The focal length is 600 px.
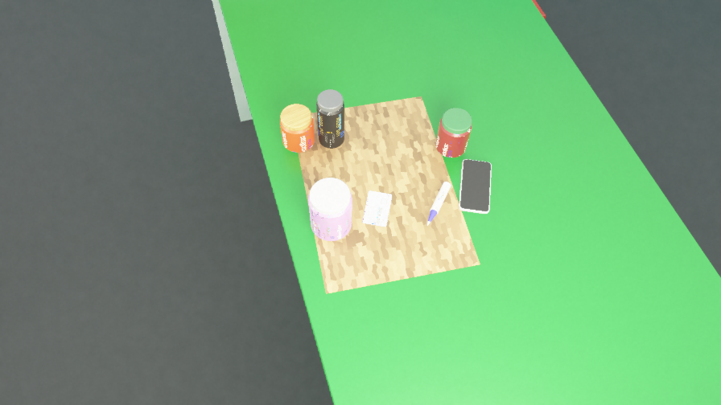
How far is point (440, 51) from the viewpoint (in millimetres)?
1619

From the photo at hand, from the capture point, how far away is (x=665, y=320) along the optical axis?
1230 millimetres

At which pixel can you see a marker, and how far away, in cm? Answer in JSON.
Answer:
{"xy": [438, 201], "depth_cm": 134.8}

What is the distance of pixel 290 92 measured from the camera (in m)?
1.53

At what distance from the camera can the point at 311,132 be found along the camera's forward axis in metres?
1.39

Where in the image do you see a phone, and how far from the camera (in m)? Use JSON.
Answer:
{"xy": [475, 186], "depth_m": 1.382}

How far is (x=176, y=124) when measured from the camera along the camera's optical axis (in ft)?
8.71

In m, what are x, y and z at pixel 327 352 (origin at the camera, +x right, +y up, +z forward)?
(-0.064, -0.293, 1.182)

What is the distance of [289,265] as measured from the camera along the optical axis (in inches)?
90.79

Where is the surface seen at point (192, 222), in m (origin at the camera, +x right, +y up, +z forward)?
(-0.665, -0.081, 2.396)

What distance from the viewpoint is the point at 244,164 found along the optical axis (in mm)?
2549

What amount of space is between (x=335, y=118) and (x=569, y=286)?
617 mm

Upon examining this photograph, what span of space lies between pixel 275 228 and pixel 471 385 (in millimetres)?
1373

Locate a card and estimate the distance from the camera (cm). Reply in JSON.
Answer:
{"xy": [376, 208], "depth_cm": 135.6}

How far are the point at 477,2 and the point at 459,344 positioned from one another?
1014 mm

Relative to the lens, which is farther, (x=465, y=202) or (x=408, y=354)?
(x=465, y=202)

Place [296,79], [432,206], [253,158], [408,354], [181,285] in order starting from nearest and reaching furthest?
1. [408,354]
2. [432,206]
3. [296,79]
4. [181,285]
5. [253,158]

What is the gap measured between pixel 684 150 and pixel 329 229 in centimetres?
203.1

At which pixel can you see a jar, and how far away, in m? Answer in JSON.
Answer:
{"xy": [330, 209], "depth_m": 1.208}

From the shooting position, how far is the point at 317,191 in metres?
1.23

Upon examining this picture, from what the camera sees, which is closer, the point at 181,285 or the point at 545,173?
the point at 545,173
